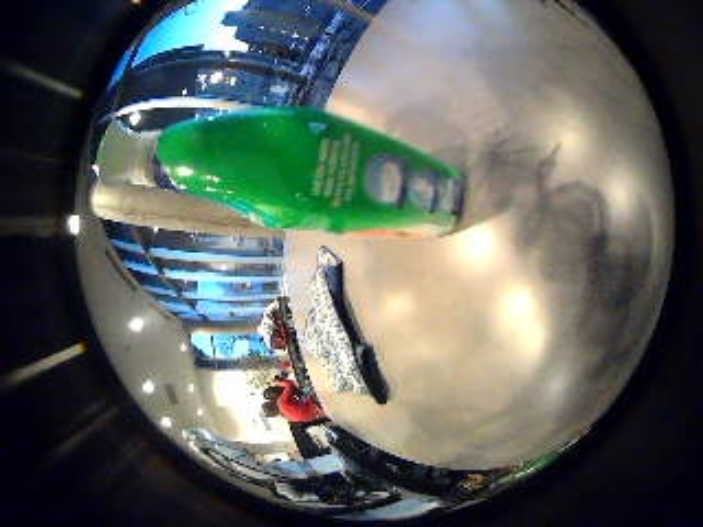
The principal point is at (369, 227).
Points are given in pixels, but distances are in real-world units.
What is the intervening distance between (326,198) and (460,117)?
15.9cm

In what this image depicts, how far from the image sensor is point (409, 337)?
0.16 m

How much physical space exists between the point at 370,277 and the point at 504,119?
0.789ft

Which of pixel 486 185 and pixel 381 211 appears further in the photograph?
pixel 486 185

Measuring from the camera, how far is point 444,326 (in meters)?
0.13

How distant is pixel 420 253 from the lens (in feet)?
0.55

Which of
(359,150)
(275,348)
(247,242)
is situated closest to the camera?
(359,150)

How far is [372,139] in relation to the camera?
69 millimetres

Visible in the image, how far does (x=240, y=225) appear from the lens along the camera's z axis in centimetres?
127.6

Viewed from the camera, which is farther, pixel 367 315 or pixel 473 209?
pixel 367 315

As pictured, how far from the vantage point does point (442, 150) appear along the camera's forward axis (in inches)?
6.10

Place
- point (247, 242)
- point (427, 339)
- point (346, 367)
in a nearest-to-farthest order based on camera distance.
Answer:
1. point (427, 339)
2. point (346, 367)
3. point (247, 242)

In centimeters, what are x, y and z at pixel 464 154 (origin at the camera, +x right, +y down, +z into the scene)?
(7.9, -5.9, 13.5)

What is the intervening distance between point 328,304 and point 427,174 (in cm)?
26.8

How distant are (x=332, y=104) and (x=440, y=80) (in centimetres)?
42.6

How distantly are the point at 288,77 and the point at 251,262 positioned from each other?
3.16 metres

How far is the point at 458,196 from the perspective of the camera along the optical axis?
0.12 m

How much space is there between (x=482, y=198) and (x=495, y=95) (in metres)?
0.10

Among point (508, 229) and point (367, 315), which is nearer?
point (508, 229)

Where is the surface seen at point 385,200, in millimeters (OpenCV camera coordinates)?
(4, -8, 76)

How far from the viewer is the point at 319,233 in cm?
41.5

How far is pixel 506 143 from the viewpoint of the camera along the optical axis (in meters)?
0.10

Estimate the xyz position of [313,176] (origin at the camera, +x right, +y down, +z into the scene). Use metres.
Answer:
(-0.022, -0.015, 0.055)
